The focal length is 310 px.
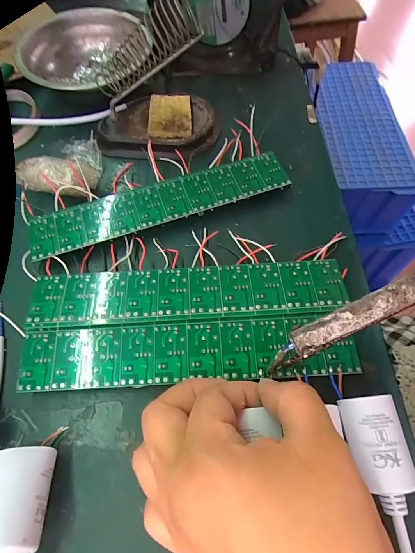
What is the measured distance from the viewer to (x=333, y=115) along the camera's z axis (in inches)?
30.97

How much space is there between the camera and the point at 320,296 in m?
0.198

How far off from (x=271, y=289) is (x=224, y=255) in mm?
49

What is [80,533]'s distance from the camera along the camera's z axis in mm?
160

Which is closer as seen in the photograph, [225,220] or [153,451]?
[153,451]

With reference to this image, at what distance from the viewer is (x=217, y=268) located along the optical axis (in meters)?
0.211

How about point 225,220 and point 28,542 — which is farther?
point 225,220

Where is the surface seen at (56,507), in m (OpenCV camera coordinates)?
(-0.080, 0.122, 0.165)

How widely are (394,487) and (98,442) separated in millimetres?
153

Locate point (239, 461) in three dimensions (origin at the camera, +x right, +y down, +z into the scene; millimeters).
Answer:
(12, 68, 114)

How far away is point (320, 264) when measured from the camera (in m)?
0.211

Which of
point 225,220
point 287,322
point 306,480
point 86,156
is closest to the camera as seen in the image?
point 306,480

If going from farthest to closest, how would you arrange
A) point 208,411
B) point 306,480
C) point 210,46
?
point 210,46
point 208,411
point 306,480

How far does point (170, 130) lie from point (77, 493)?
0.268 meters

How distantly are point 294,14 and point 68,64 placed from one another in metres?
0.874

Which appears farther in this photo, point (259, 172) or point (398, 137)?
point (398, 137)

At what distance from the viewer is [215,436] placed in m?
0.125

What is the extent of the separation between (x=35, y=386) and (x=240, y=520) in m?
0.137

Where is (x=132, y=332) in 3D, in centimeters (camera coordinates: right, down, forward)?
(-4.6, 3.4, 19.3)

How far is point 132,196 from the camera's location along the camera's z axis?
0.242 meters

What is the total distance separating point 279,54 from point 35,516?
1.347 feet

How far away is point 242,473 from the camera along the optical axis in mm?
110

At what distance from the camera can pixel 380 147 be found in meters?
0.716
